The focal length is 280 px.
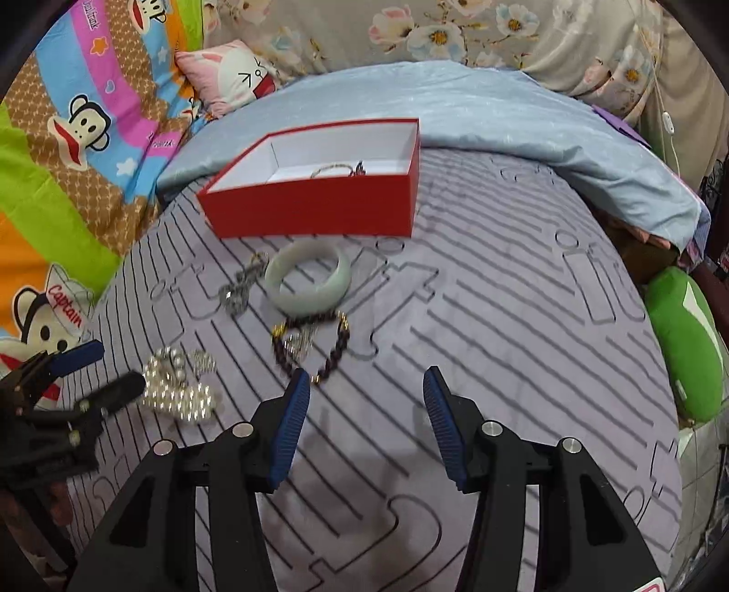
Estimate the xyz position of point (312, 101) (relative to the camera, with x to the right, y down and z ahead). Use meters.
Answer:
(-0.138, -0.532, 0.581)

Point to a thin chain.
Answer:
(336, 170)

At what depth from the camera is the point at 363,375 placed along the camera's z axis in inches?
7.17

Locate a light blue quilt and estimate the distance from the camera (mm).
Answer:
(501, 119), 392 mm

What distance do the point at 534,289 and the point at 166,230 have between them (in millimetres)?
480

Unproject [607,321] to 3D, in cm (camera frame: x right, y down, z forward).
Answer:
(19.5, 1.2, 16.6)

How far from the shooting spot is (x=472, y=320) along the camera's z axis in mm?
192

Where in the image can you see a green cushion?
(684, 342)

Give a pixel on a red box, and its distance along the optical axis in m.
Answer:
[314,207], 0.244 m

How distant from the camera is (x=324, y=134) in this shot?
34.8 centimetres

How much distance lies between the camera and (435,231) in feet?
0.83

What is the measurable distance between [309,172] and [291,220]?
0.16 meters

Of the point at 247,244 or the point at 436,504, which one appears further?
the point at 247,244

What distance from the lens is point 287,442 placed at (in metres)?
0.08

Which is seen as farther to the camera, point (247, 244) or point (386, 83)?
point (386, 83)

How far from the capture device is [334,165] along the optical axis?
14.63 inches

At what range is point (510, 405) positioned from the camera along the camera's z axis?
15.2cm

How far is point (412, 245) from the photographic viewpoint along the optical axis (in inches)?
9.66

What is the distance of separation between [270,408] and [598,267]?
0.28 metres

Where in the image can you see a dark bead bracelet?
[314, 349]

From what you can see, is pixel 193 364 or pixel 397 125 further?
pixel 397 125

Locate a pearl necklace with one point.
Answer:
(182, 392)

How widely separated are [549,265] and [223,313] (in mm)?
293
